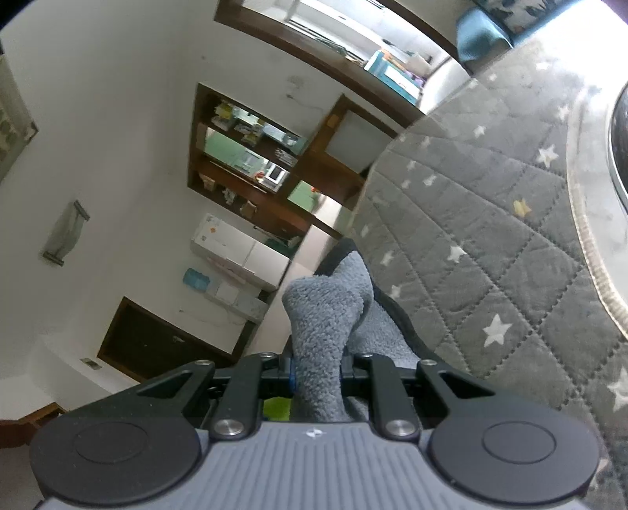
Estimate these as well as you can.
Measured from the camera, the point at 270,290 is 427 centimetres away.
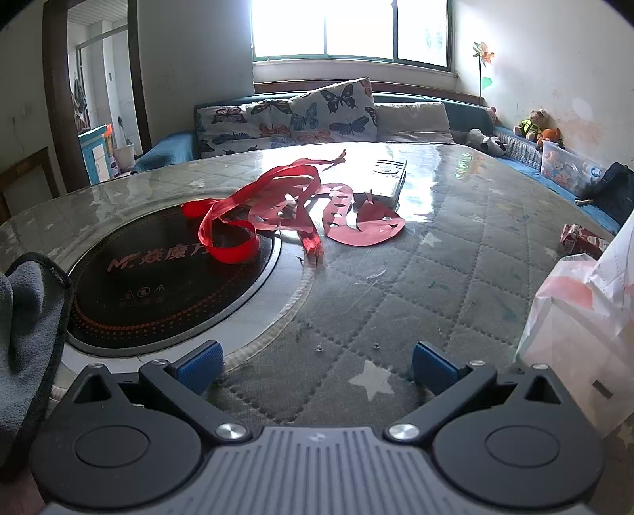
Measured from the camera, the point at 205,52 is 129 centimetres away.
